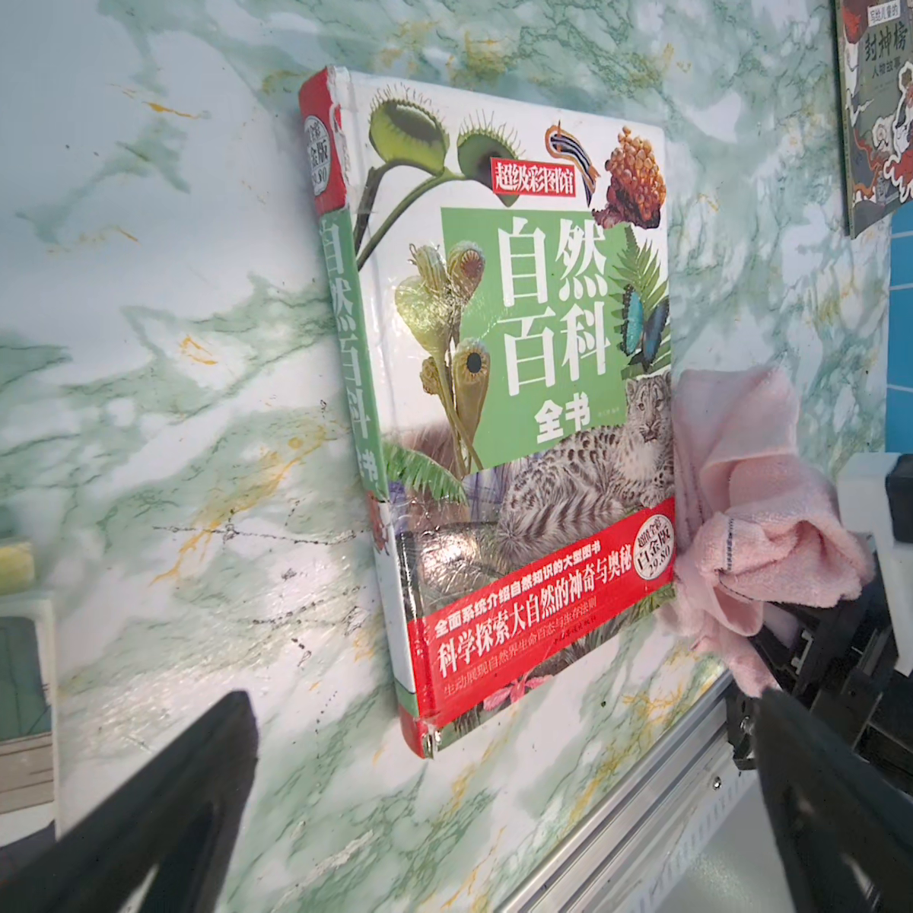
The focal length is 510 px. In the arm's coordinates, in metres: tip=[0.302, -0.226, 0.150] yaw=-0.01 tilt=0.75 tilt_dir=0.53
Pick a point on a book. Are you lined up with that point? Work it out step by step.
Book: at (515, 394)
Going straight down, the gripper lands at: (284, 539)
Offset right in the image ~ 0.096 m
Offset up in the image ~ 0.050 m
Image right, in the arm's axes = (cos(yaw), sin(yaw)) = (cos(-0.01), sin(-0.01)) = (1.000, -0.010)
Image up, in the arm's axes = (-sin(yaw), cos(yaw)) = (0.010, 1.000)
Move = offset right * image right + offset up * image up = 0.096 * (1.000, -0.010) + 0.050 * (0.010, 1.000) = (0.097, 0.049) m
Target = tip + move = (0.302, -0.226) + (0.097, 0.049) = (0.399, -0.177) m
Length of the move = sqrt(0.097**2 + 0.049**2) = 0.109 m
Lined up (within 0.02 m)? 0.109 >= 0.02, so no
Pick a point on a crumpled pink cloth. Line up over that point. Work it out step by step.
Crumpled pink cloth: at (758, 515)
Going straight down, the gripper lands at: (284, 539)
Offset right in the image ~ 0.212 m
Offset up in the image ~ -0.011 m (measured in the arm's xy plane; from this camera angle, the point appears above the landing spot)
Image right, in the arm's axes = (cos(yaw), sin(yaw)) = (cos(-0.01), sin(-0.01)) = (1.000, -0.010)
Image up, in the arm's axes = (-sin(yaw), cos(yaw)) = (0.010, 1.000)
Move = offset right * image right + offset up * image up = 0.212 * (1.000, -0.010) + (-0.011) * (0.010, 1.000) = (0.212, -0.013) m
Target = tip + move = (0.302, -0.226) + (0.212, -0.013) = (0.514, -0.239) m
Length of the move = sqrt(0.212**2 + (-0.013)**2) = 0.212 m
Lined up before moving (within 0.02 m)? 0.212 >= 0.02, so no
